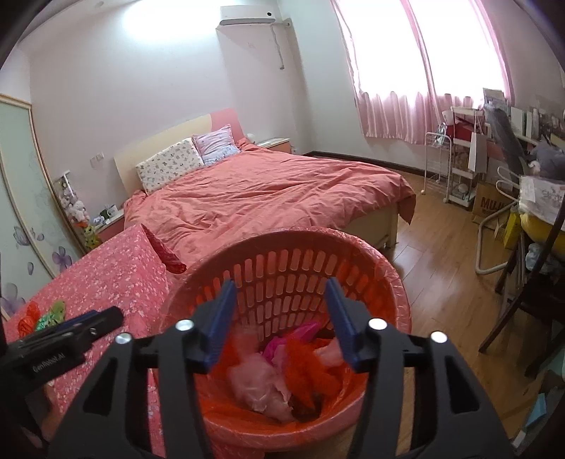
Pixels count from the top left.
Would point (x=175, y=265) be more than 0.4 m from the camera in this shot?
[a] Yes
[b] No
=> [a]
Give the depth of point (x=380, y=221) relative to the camera.
[a] 1.050 m
[b] 1.752 m
=> [a]
Which of the two, point (x=278, y=79) or point (x=144, y=273), is further from the camera?
[a] point (x=278, y=79)
[b] point (x=144, y=273)
=> [a]
